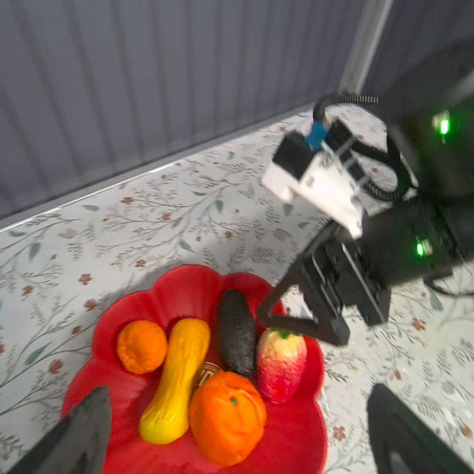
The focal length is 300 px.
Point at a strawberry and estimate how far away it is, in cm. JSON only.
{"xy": [283, 351], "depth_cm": 29.9}
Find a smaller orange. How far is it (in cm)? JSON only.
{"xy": [143, 344], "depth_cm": 31.2}
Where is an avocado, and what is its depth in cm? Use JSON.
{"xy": [235, 322], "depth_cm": 33.7}
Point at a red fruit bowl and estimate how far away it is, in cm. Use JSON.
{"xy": [146, 470], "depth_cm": 28.0}
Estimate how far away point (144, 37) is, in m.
0.453
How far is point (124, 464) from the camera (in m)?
0.272
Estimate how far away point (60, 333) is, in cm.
36.6
